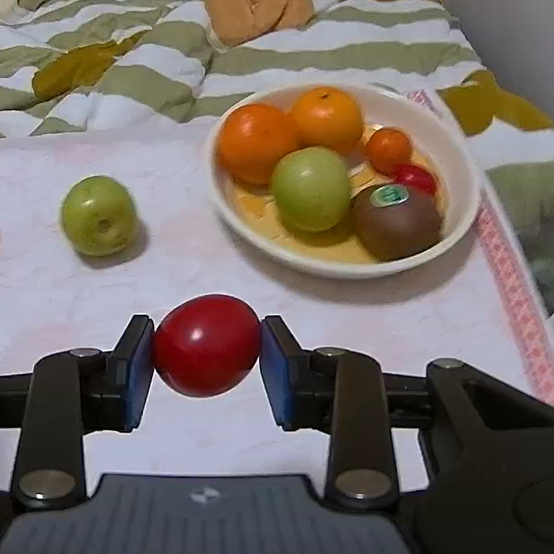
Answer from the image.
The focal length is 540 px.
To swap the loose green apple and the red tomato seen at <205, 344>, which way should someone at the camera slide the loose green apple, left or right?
Right.
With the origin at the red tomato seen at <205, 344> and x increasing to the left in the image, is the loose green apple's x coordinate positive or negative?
Positive.
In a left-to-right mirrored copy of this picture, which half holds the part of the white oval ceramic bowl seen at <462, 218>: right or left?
Left.
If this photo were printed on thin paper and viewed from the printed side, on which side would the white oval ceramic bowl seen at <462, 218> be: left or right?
Right.
